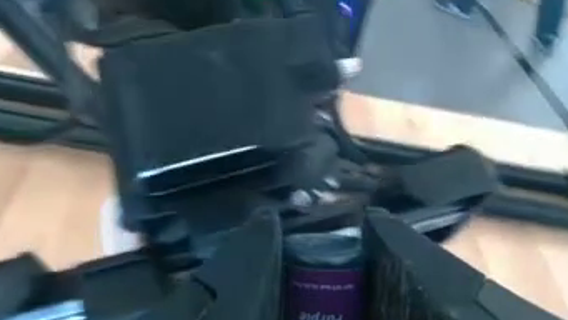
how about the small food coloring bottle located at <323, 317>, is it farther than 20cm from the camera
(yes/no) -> no
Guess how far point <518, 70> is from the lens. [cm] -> around 312.6cm
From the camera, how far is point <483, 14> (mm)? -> around 3756mm
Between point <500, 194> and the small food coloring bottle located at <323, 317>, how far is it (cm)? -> around 49.4cm
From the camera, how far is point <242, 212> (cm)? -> around 16.4cm
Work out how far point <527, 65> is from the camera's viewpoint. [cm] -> around 320.8cm
